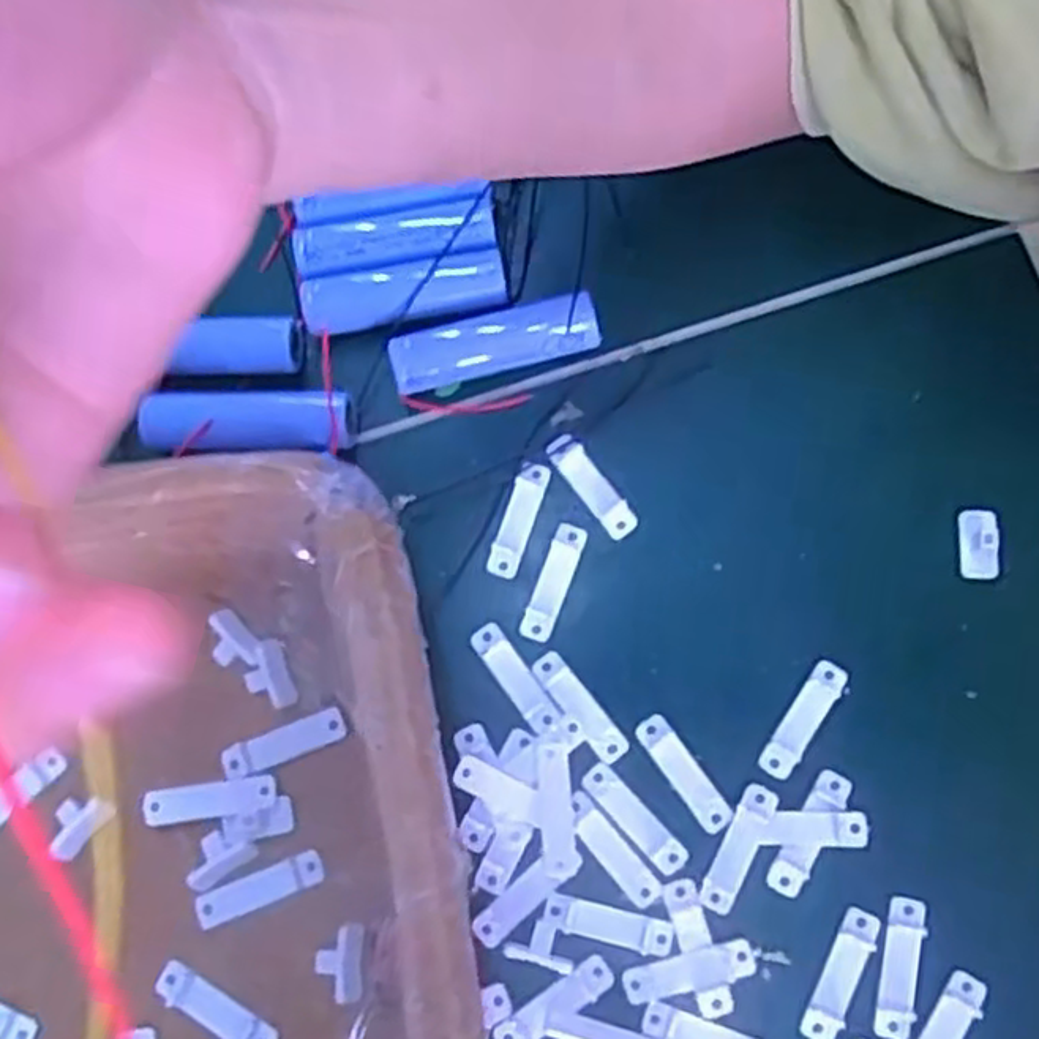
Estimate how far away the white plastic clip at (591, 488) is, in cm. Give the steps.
Endpoints: (554, 439), (629, 535)
Real size ≈ 3.8 cm
Size in pixels = √((629 - 554)² + (535 - 439)²) = 122 px
Focal length ≈ 1040 px
Distance from the camera = focal length · real size / size in pixels = 1040 · 3.8 / 122 = 32.4 cm
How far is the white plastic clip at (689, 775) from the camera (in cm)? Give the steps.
Endpoints: (644, 720), (724, 828)
Real size ≈ 4.0 cm
Size in pixels = √((724 - 644)² + (828 - 720)²) = 134 px
Distance from the camera = focal length · real size / size in pixels = 1040 · 4.0 / 134 = 31.0 cm
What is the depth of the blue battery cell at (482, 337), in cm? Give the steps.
Endpoints: (392, 369), (597, 318)
Real size ≈ 6.8 cm
Size in pixels = √((597 - 392)² + (369 - 318)²) = 211 px
Distance from the camera = focal length · real size / size in pixels = 1040 · 6.8 / 211 = 33.5 cm
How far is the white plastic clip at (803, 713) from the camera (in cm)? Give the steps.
Endpoints: (838, 666), (768, 775)
Real size ≈ 3.8 cm
Size in pixels = √((838 - 768)² + (775 - 666)²) = 130 px
Distance from the camera = focal length · real size / size in pixels = 1040 · 3.8 / 130 = 30.4 cm
